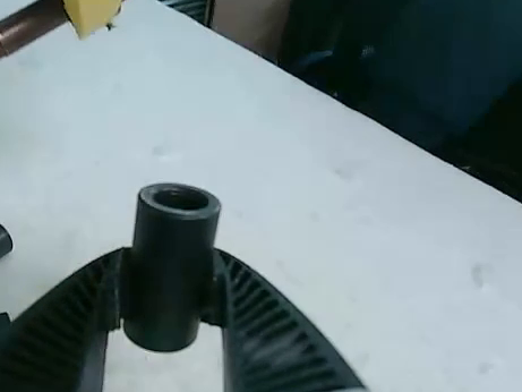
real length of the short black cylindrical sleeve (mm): 43
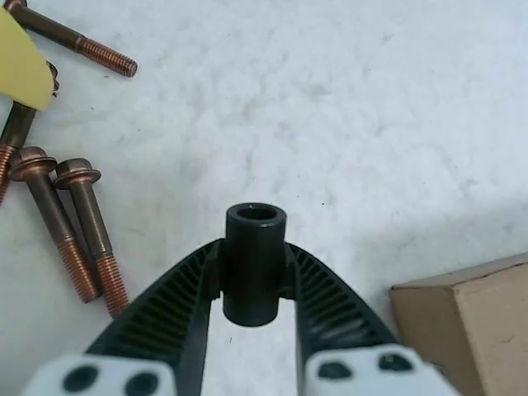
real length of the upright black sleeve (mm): 42
